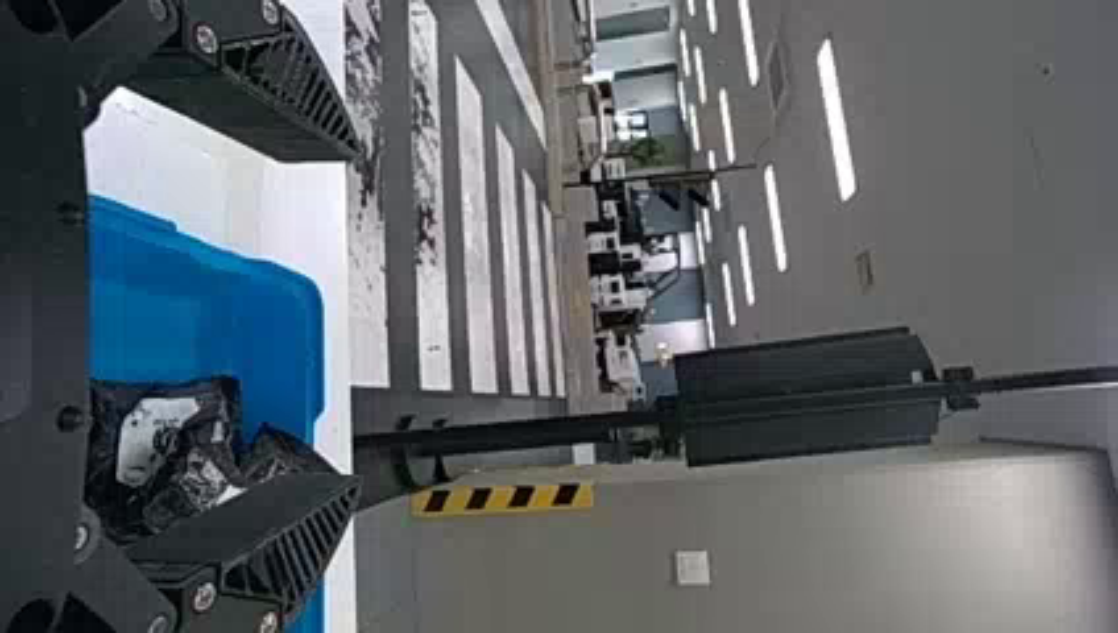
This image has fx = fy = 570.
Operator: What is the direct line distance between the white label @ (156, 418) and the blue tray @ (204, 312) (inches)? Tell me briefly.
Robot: As the crow flies, the white label @ (156, 418) to the blue tray @ (204, 312) is 4.4 in.
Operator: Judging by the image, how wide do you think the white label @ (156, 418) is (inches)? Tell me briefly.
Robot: The white label @ (156, 418) measures 1.3 in across.
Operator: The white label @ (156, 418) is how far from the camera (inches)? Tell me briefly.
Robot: The camera is separated from the white label @ (156, 418) by 15.1 in.
